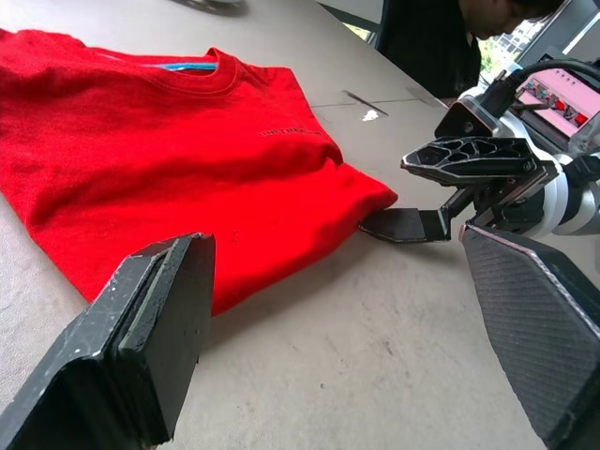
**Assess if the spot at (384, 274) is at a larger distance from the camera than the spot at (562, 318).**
yes

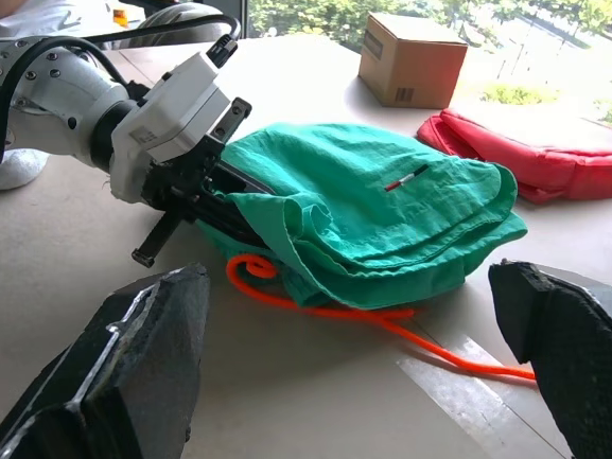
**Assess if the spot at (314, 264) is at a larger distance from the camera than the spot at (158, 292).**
yes

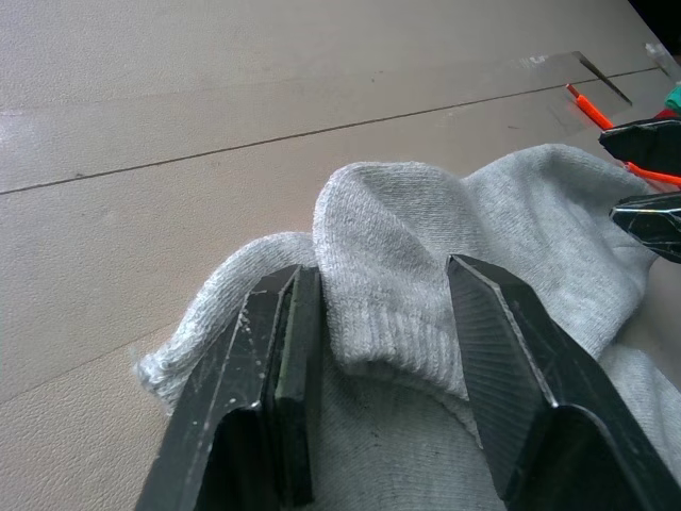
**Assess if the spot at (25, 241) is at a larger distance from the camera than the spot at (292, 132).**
no

